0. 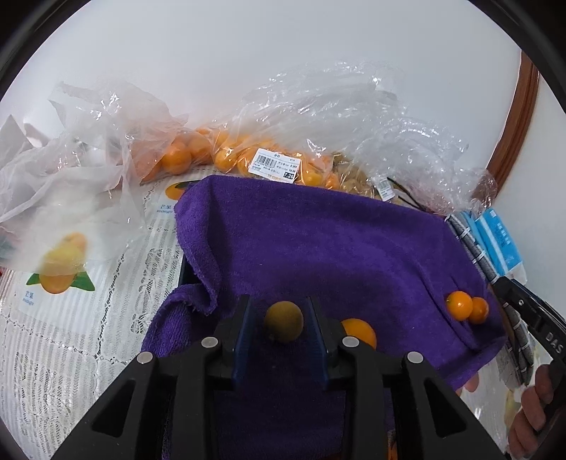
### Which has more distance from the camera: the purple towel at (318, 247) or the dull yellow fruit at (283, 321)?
the purple towel

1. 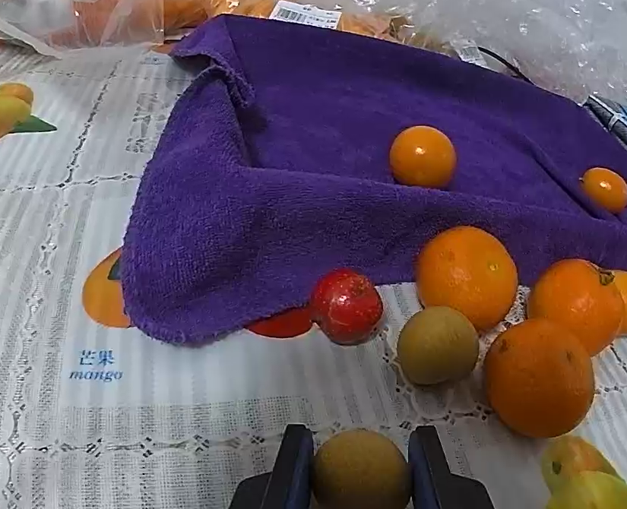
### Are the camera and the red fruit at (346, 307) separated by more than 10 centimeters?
yes

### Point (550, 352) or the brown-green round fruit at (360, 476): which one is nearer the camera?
the brown-green round fruit at (360, 476)

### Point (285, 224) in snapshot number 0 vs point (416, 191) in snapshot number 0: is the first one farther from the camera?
no

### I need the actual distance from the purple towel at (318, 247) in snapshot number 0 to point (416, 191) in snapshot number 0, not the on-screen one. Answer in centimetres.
23.1 centimeters

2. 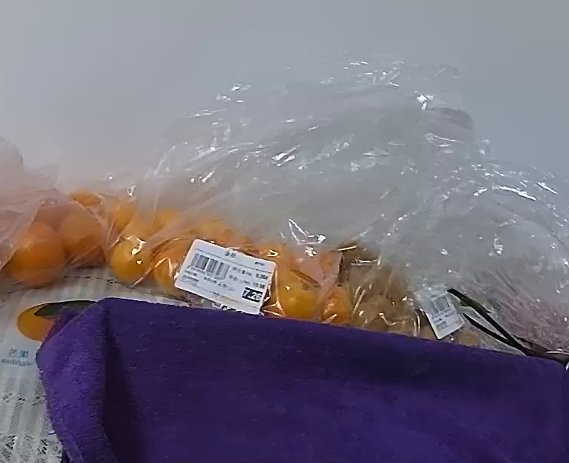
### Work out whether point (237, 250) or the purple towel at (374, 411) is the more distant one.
point (237, 250)

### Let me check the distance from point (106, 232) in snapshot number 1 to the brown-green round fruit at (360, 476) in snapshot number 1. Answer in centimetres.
13.2 centimeters

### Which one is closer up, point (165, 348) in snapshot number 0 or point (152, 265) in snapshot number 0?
point (165, 348) in snapshot number 0

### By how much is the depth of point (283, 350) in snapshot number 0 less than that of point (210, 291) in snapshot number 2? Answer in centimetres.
16.1 centimeters

